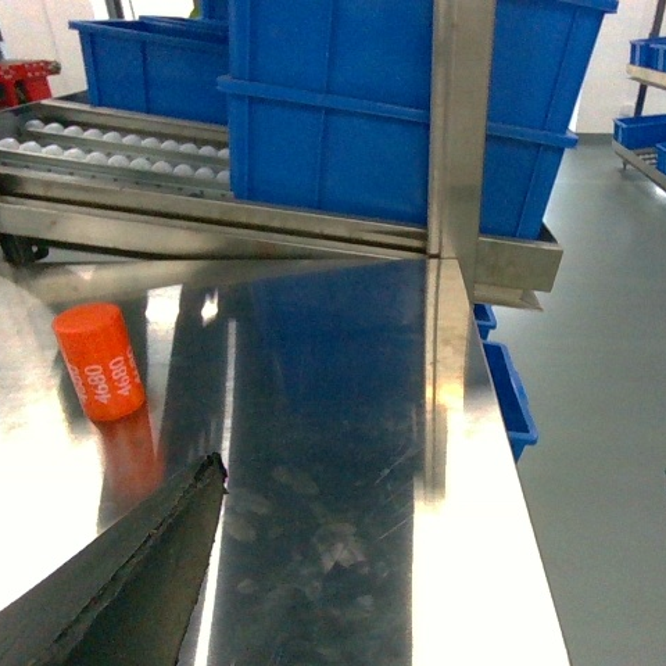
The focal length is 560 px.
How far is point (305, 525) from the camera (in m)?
0.349
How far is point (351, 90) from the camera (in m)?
0.720
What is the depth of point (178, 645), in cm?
8.3
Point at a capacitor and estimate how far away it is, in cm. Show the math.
Location: (100, 361)
Opposite edges: (82, 305), (120, 419)
Size in pixels = √((120 − 82)² + (419 − 305)²) = 120 px
True size ≈ 9.3 cm
Distance from the camera = focal length × true size / size in pixels = 560 × 9.3 / 120 = 43.4 cm
